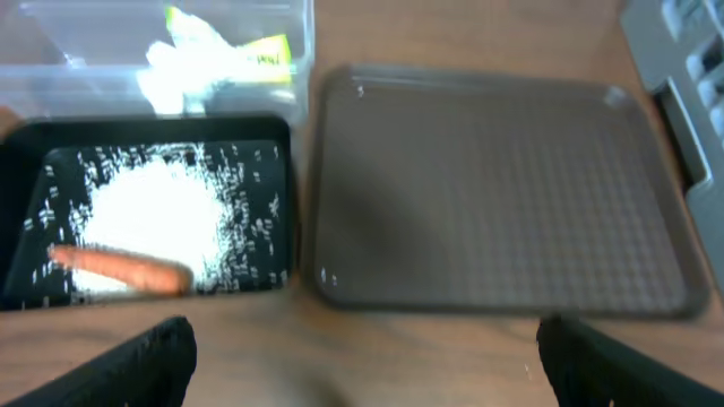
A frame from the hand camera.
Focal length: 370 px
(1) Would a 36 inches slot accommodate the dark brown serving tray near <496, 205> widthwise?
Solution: Yep.
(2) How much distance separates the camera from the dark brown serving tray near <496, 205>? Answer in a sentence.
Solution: That's 15.6 inches.
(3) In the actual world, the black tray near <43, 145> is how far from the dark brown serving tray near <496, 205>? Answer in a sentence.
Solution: I get 18.8 inches.
